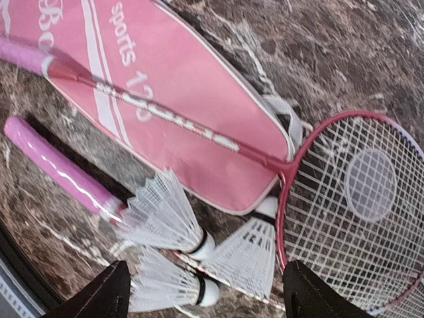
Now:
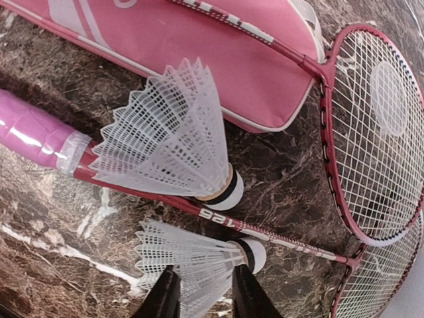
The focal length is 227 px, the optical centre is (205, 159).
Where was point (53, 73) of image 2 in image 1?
[103, 155]
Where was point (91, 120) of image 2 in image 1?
[124, 188]
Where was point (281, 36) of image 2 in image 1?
[252, 140]
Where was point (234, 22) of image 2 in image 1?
[209, 136]
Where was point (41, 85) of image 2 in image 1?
[96, 162]
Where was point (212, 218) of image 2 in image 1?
[188, 262]
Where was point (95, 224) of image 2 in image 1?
[121, 249]
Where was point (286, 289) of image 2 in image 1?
out of view
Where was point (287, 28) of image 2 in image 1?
[258, 133]
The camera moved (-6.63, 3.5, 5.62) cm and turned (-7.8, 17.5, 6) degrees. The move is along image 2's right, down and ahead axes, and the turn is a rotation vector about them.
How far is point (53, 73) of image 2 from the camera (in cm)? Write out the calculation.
Match in image 1: (103, 155)
Lens distortion: too large to triangulate
Depth by eye ~ 10.7 cm
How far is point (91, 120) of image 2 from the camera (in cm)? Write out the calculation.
Match in image 1: (124, 188)
Lens distortion: too large to triangulate
Depth by eye ~ 11.7 cm
